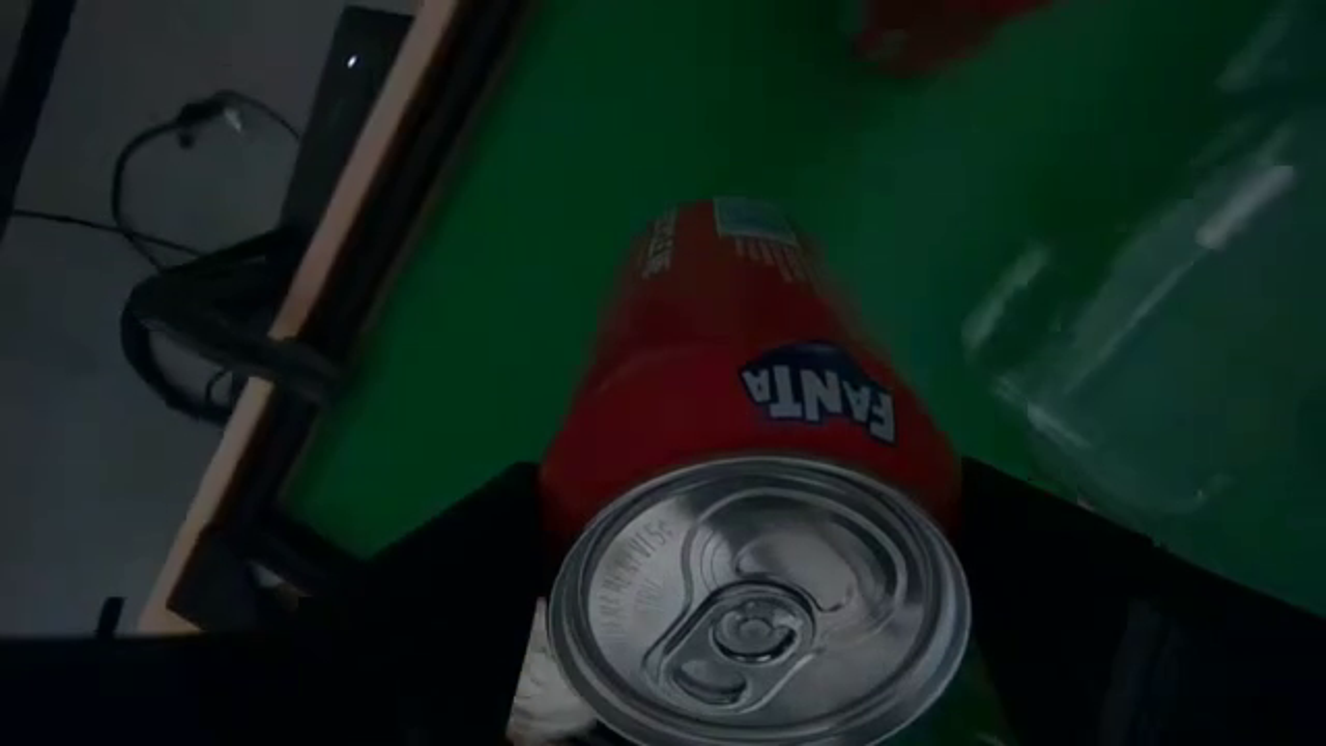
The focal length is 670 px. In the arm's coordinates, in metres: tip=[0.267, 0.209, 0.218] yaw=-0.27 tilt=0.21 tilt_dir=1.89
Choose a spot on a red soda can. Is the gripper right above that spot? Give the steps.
Red soda can: pixel (751, 543)
Spot straight below the gripper: (730, 496)
Gap right in the image ≈ 0.003 m
Gap up in the image ≈ 0.003 m
Image right, in the arm's axes = (cos(yaw), sin(yaw)) = (cos(-0.27), sin(-0.27)) = (0.964, -0.267)
Image up, in the arm's axes = (-sin(yaw), cos(yaw)) = (0.267, 0.964)
Move = gap right × image right + gap up × image up = 0.003 × (0.964, -0.267) + 0.003 × (0.267, 0.964) = (0.004, 0.002) m
Target = tip + move = (0.267, 0.209) + (0.004, 0.002) = (0.271, 0.211) m
Length of the move = √(0.004² + 0.002²) = 0.004 m
Lined up (within 0.02 m)? 0.004 < 0.02, so yes
